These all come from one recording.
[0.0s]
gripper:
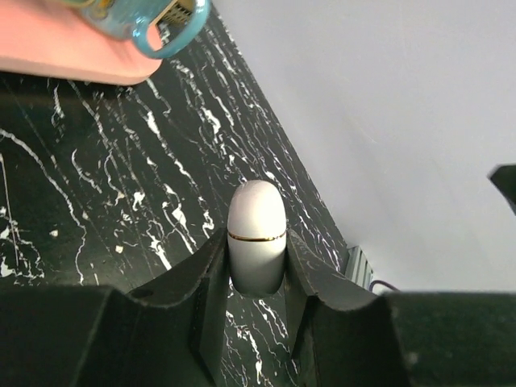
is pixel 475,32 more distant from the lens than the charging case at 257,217 yep
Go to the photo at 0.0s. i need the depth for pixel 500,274 roughly 701mm
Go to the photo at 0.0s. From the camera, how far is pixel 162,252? roughly 284mm
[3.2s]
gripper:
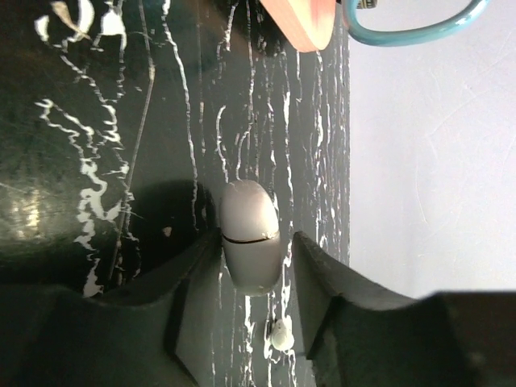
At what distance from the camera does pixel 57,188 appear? roughly 84mm
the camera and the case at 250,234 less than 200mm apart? yep
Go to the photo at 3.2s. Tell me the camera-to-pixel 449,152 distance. roughly 607mm
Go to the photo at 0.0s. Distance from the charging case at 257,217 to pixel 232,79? roughly 514mm
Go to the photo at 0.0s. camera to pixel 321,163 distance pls roughly 752mm
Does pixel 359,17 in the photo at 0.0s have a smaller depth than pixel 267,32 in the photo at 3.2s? nope
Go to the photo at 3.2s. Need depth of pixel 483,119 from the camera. roughly 579mm
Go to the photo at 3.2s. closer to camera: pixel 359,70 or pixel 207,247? pixel 207,247
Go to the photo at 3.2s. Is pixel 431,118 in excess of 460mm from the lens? yep
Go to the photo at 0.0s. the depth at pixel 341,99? roughly 692mm
